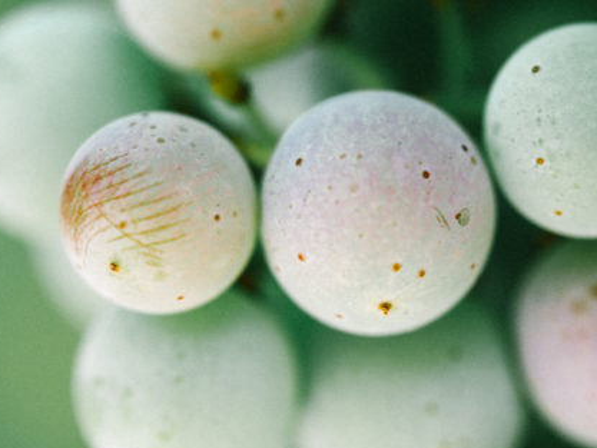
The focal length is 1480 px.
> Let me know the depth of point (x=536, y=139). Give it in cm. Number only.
9
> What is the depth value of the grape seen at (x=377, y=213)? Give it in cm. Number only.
9
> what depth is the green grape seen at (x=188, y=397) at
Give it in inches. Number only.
4
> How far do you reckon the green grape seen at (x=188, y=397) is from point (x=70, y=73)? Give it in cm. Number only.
3
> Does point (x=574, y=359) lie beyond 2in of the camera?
Yep
